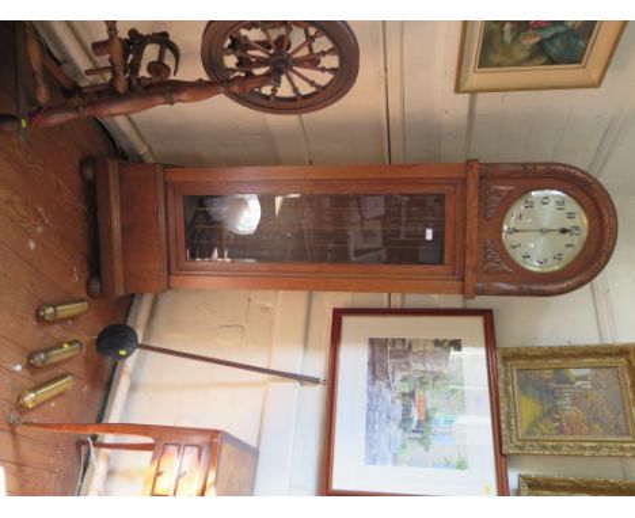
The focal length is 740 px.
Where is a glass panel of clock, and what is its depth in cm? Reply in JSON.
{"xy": [315, 227], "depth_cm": 272.1}
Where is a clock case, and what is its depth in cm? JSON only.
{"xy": [464, 224], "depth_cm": 256.2}
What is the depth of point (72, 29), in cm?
248.4
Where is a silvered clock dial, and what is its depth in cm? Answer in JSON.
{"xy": [544, 231], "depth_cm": 254.5}
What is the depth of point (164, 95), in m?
2.298
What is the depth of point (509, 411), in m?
2.591
